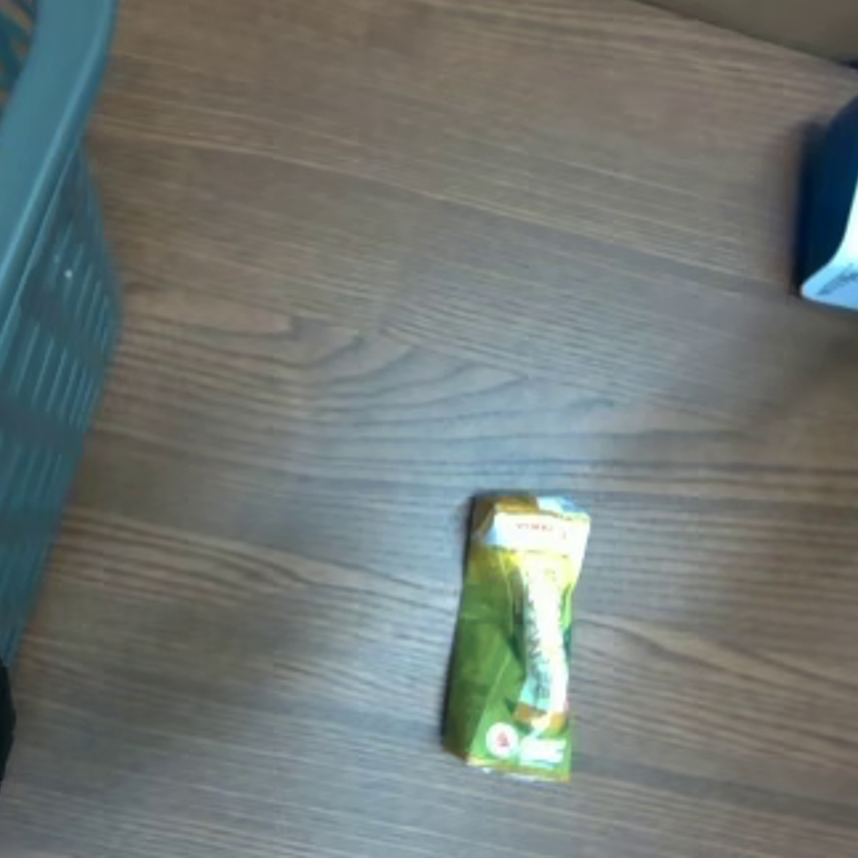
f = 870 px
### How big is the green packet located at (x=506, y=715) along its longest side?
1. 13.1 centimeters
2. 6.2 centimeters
1.

